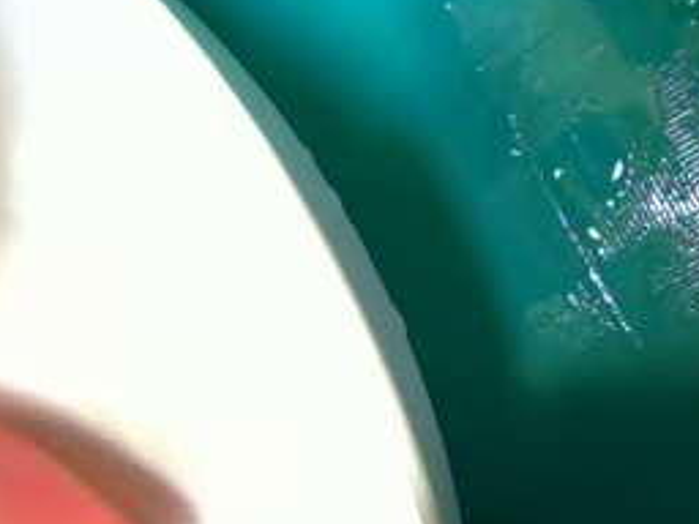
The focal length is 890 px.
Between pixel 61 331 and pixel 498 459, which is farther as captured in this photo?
pixel 61 331

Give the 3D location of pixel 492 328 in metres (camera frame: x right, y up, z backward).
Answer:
(0.015, -0.007, -0.088)

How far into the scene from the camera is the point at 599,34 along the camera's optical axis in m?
0.077

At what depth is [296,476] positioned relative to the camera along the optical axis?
3.96 inches

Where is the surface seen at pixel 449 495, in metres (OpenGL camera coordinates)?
(0.011, -0.024, -0.091)

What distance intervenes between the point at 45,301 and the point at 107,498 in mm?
26

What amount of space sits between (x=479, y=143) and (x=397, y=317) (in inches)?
0.80

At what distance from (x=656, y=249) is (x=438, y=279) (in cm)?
2.2

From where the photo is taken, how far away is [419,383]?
0.092m

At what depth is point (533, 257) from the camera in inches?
3.32

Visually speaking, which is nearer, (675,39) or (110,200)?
(675,39)

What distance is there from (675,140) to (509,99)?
16 millimetres

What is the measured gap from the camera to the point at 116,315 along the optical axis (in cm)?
10.8

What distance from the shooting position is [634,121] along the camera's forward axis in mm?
77

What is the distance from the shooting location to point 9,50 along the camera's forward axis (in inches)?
4.23

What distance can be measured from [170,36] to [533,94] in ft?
0.129

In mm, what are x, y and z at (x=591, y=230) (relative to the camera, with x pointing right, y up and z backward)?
(23, 3, -81)

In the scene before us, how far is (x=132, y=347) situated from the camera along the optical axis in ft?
0.354

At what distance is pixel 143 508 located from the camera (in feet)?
0.367

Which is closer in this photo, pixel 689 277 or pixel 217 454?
pixel 689 277
